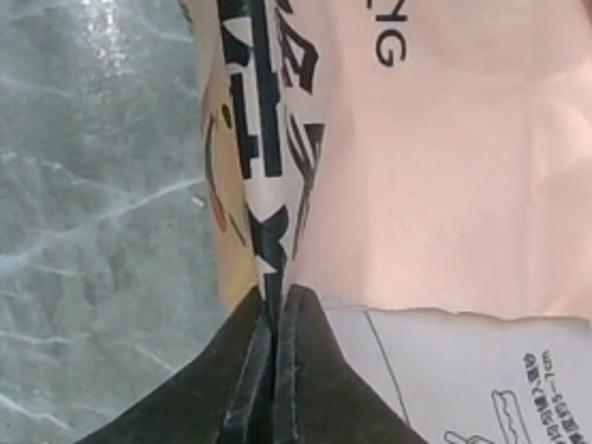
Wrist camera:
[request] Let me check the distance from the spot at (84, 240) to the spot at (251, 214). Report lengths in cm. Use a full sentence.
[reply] From the spot at (84, 240) to the spot at (251, 214) it is 18.1 cm.
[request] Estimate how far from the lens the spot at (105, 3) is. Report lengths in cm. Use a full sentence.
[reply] Measured from the camera, the spot at (105, 3) is 28.0 cm away.
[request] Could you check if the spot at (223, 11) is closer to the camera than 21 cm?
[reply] yes
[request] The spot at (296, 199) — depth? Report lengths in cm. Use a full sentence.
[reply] The spot at (296, 199) lies at roughly 13.3 cm from the camera.
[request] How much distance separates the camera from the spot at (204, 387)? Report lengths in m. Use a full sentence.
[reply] Looking through the camera, the spot at (204, 387) is about 0.097 m away.
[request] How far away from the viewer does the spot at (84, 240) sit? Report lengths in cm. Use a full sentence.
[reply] From the lens, the spot at (84, 240) is about 28.6 cm away.
